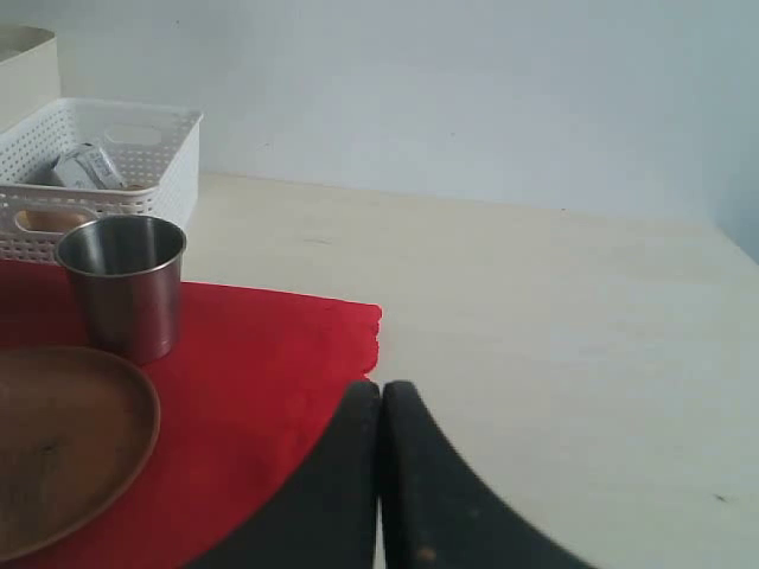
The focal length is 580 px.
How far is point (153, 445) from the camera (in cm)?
32.4
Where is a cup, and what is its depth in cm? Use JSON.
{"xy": [120, 260], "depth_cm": 41.3}
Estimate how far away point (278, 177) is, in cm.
70.1
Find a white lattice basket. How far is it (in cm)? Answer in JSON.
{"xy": [151, 141], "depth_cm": 61.9}
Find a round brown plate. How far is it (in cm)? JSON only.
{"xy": [80, 411], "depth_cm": 34.6}
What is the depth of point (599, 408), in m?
0.415
